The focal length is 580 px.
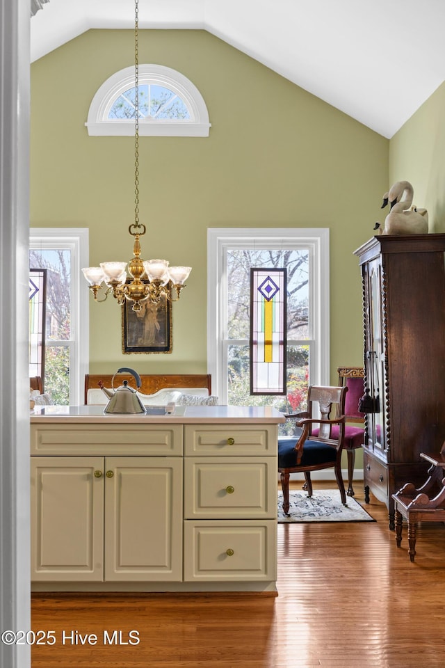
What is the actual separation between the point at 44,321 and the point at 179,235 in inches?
62.8

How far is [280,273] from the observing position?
587 centimetres

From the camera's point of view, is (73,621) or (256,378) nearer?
(73,621)

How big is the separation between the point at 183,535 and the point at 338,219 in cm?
377

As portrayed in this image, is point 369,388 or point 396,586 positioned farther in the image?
point 369,388

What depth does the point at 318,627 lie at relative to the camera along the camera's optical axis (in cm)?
270

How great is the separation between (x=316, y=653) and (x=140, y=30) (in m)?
5.55

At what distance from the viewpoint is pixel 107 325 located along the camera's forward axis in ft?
18.7

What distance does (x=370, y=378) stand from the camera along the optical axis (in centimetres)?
476

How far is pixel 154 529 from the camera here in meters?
2.99

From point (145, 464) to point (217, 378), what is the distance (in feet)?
9.17

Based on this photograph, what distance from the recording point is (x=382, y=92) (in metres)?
5.04

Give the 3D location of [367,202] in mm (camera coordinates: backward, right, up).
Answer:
(-5777, 1441, 1310)

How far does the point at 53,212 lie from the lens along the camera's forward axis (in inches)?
224

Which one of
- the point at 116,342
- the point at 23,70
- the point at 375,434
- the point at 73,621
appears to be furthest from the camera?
the point at 116,342

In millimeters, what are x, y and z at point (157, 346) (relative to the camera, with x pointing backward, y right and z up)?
(-5688, -636, -119)

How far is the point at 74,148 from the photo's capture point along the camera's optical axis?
570cm

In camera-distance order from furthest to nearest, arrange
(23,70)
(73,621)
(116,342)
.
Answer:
(116,342) > (73,621) > (23,70)

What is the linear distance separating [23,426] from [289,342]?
4913mm

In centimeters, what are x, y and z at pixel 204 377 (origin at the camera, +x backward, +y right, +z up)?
(-568, -18, -42)

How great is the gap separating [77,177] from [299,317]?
259 centimetres

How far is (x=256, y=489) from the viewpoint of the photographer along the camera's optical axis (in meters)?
3.04

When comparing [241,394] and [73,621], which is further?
[241,394]
